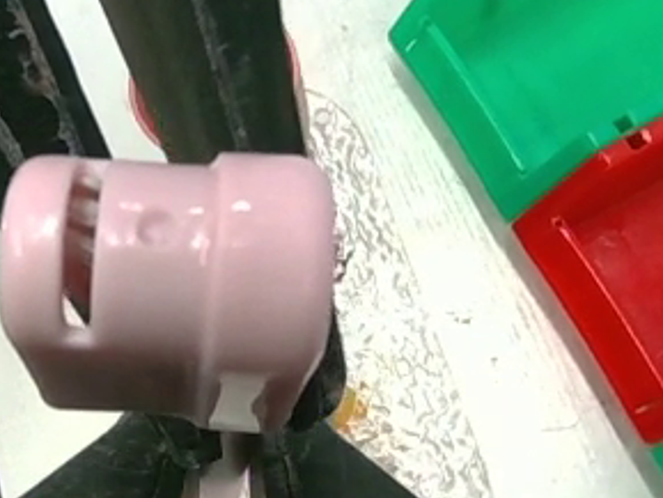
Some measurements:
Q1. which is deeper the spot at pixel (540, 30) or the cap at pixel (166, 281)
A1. the spot at pixel (540, 30)

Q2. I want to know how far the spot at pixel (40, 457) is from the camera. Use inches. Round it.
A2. 19 inches

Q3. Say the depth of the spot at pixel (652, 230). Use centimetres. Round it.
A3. 47 centimetres

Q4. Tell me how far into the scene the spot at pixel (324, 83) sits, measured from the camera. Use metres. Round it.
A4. 0.51 metres

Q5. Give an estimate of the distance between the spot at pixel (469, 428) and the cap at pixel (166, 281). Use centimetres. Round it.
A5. 42 centimetres

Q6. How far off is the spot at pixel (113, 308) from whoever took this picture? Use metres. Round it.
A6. 0.06 metres

